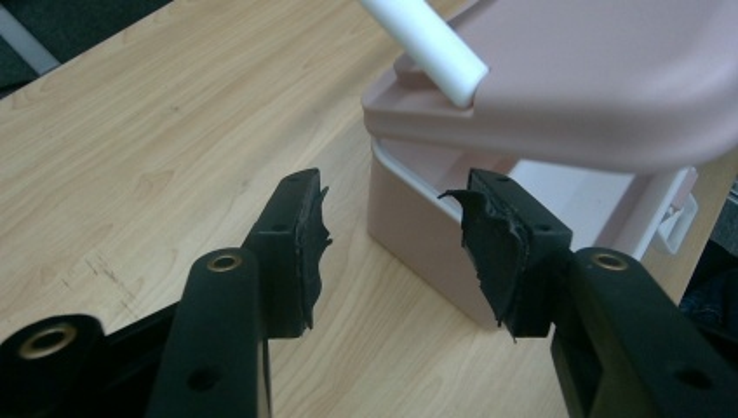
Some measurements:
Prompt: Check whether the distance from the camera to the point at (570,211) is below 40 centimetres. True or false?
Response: true

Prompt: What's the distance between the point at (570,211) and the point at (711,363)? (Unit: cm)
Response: ~19.8 centimetres

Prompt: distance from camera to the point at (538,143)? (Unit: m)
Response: ~0.120 metres

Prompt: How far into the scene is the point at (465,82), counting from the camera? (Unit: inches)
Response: ~5.3 inches

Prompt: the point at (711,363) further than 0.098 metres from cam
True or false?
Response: false

